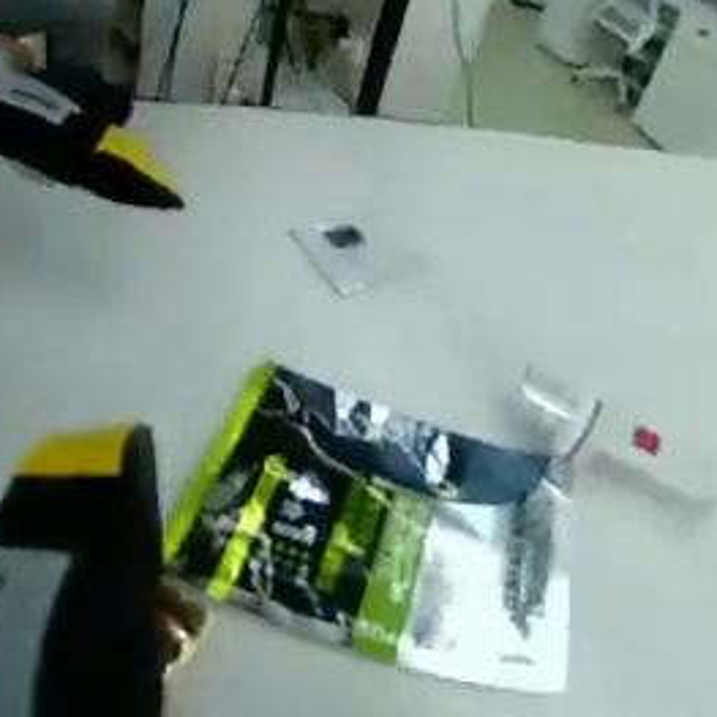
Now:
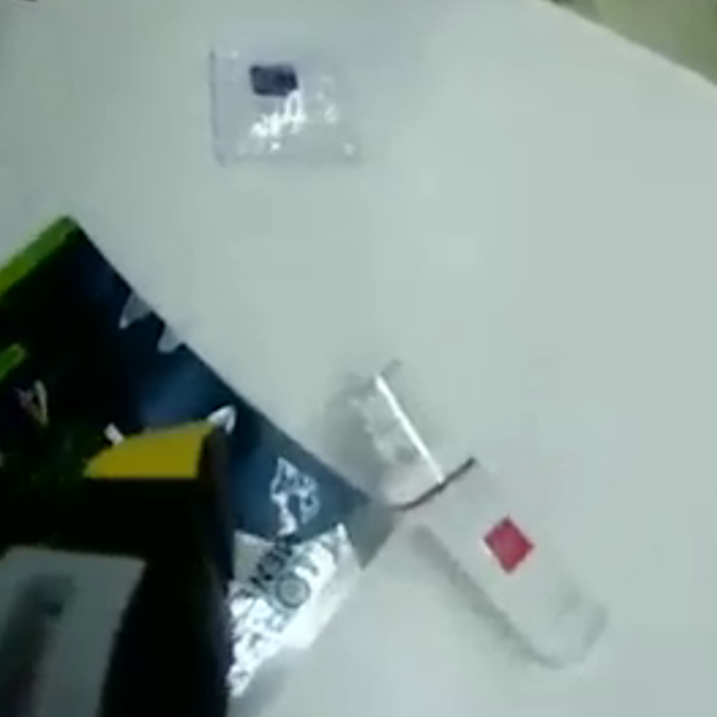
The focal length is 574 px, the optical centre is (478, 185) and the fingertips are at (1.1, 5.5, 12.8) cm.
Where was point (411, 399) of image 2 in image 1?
[548, 380]
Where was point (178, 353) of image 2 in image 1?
[388, 418]
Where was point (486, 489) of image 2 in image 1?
[618, 415]
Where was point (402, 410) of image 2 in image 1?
[544, 398]
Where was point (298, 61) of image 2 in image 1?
[352, 221]
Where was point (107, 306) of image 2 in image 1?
[325, 406]
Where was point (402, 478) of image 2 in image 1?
[563, 436]
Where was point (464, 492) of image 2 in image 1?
[608, 419]
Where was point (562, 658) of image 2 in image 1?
[714, 498]
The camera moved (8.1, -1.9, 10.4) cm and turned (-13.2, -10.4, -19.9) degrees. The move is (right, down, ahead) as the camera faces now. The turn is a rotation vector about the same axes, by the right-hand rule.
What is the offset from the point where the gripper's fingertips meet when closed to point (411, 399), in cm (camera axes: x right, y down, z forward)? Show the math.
In image 1: (548, 380)
Lens distortion: small
With the camera's turn undone = (548, 380) rotated by (13.2, 10.4, 19.9) degrees = (601, 276)
Disparity in x = 601 − 411 = 190 px
Pixels from centre = 601 − 478 = 123 px
Depth = (focal length × move right − pixels from centre × move ahead) / disparity = (574 × 8.1 − 123 × 10.4) / 190 = (4649.4 − 1279.2) / 190 = 3370.2 / 190 = 17.7 cm
Right of the camera ≈ -2.2 cm
Down from the camera ≈ 7.0 cm
From the fingertips = (right, down, depth) − fingertips = (-2.2, 7.0, 17.7) − (1.1, 5.5, 12.8) = (-3.3, 1.5, 4.9) cm
Between the fingers? no
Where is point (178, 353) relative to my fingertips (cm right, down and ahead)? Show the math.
In image 1: (388, 418)
Lens distortion: too large to triangulate
Depth by eye ≈ 16.6 cm
Right of the camera ≈ -9.9 cm
Down from the camera ≈ 5.6 cm
From the fingertips = (right, down, depth) − fingertips = (-9.9, 5.6, 16.6) − (1.1, 5.5, 12.8) = (-11.0, 0.1, 3.8) cm
Between the fingers? no
